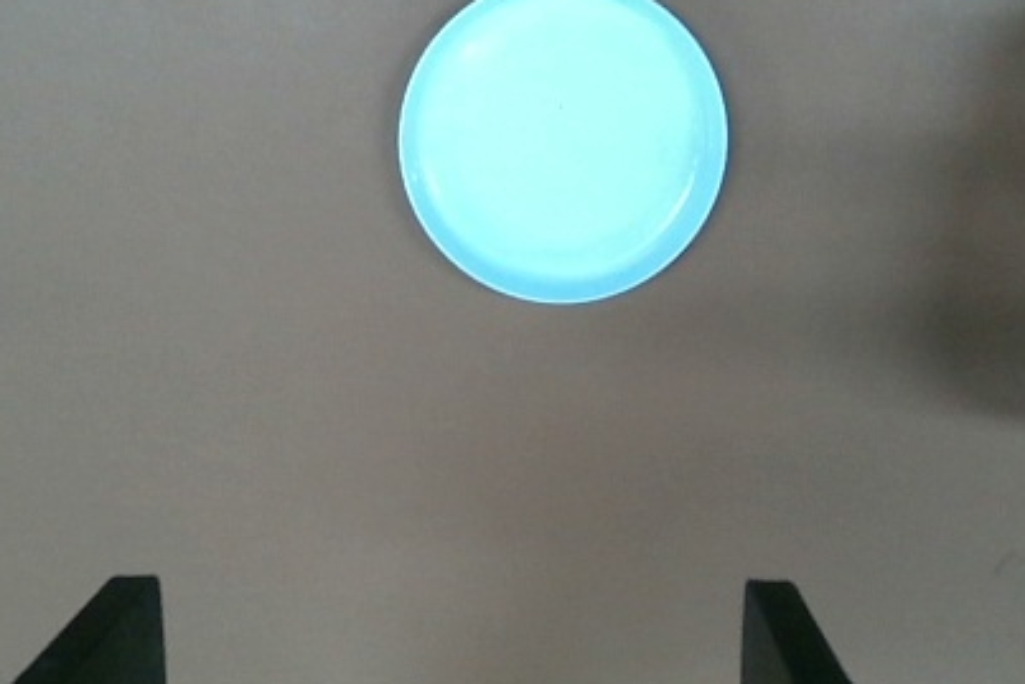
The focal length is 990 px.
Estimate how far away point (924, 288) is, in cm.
59.0
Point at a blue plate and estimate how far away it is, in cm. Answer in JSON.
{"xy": [565, 113], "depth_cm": 56.5}
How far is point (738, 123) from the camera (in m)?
0.571
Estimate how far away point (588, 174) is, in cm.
57.3
